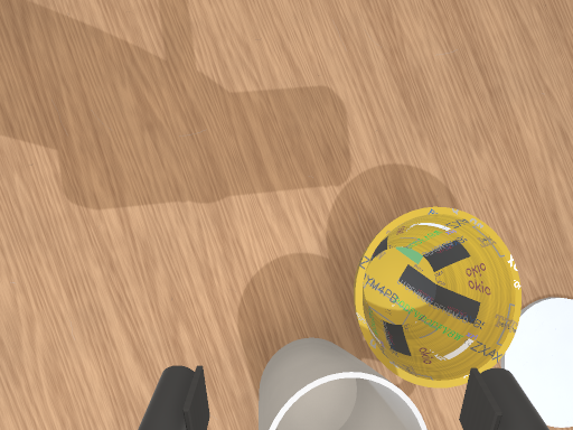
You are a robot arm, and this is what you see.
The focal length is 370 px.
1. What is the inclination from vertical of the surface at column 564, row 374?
90°.
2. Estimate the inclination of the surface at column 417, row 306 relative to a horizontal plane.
0°.
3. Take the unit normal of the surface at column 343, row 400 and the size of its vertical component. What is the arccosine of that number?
0°.
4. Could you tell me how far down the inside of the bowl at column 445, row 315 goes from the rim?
2.1 inches.
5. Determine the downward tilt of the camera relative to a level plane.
81°.
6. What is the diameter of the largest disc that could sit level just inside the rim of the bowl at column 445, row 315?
3.7 inches.
